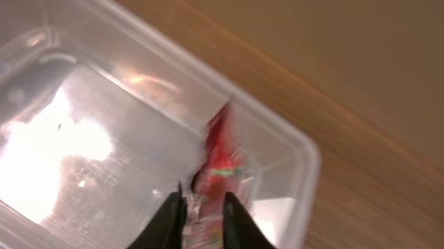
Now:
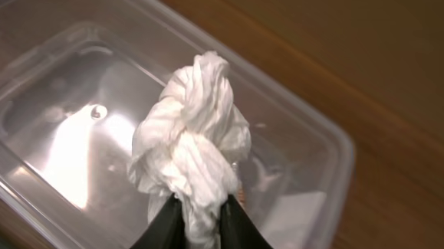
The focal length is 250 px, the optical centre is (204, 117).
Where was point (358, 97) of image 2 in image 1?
[321, 97]
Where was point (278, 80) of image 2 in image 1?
[247, 84]
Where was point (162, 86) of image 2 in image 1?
[130, 94]
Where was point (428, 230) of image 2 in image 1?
[382, 218]
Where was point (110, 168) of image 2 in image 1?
[80, 184]
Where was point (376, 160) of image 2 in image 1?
[338, 157]
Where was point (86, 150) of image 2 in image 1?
[51, 166]
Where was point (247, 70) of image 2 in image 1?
[217, 79]
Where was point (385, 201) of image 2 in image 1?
[346, 194]
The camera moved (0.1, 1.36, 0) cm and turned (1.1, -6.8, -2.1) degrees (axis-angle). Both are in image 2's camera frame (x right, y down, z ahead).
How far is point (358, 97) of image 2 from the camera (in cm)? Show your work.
Match in image 1: (321, 97)
Lens distortion: small
Corrected for the turn = (321, 97) rotated by (-1.1, 6.8, 2.1) degrees = (360, 106)
Disparity in y = 106 - 97 = 9 px, too small to triangulate
Depth ≈ 37.4 cm
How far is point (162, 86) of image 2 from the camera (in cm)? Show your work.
Match in image 1: (130, 94)
Lens distortion: small
Corrected for the turn = (130, 94) rotated by (-1.1, 6.8, 2.1) degrees = (162, 97)
Disparity in y = 97 - 86 = 11 px
Pixels from centre = 97 - 117 = -20 px
Depth = (focal length × move down - pixels from centre × move ahead) / disparity = (250 × 1.36 - (-20) × 0) / 11 = (340 - 0) / 11 = 340 / 11 = 30.9 cm
